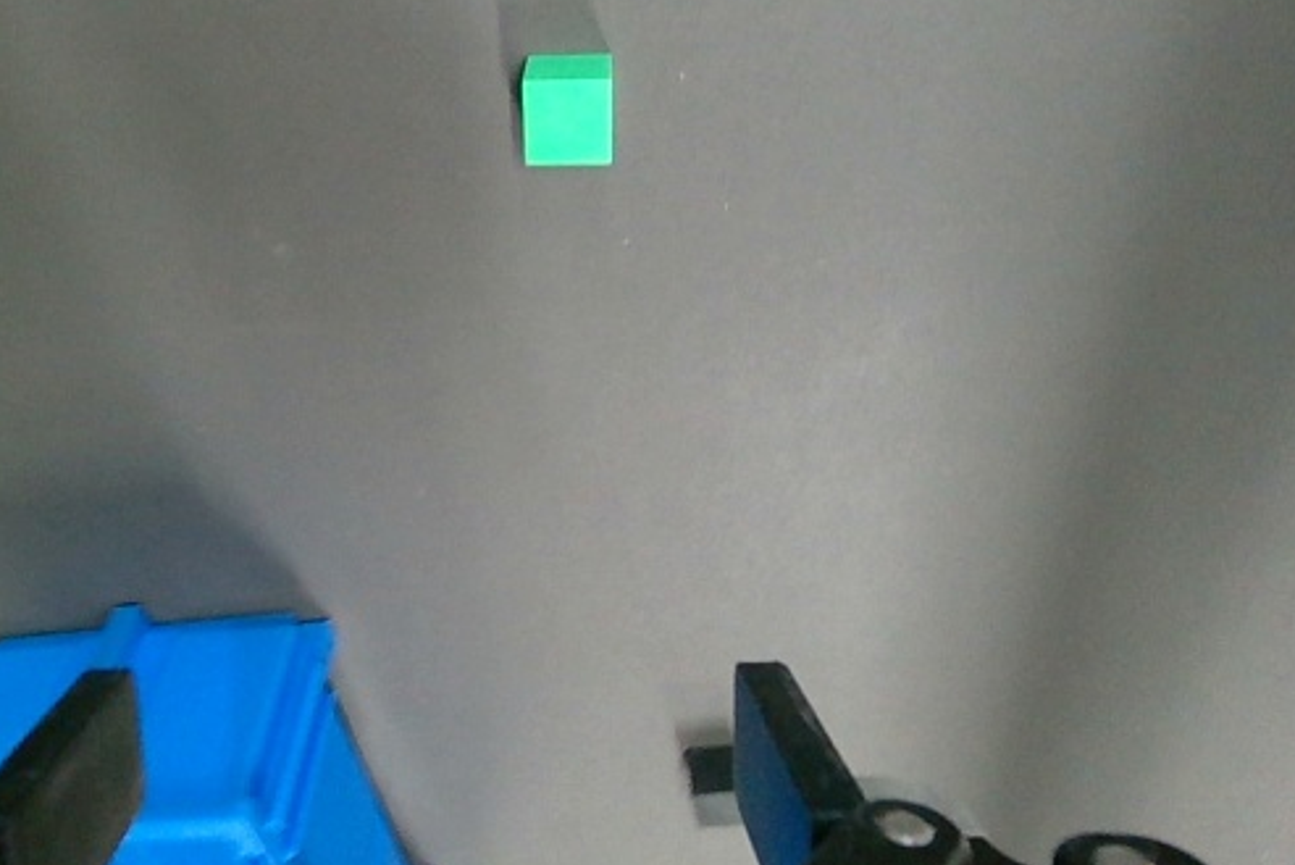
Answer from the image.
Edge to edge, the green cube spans 3.5 centimeters.
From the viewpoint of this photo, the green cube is 39.6 centimeters away.
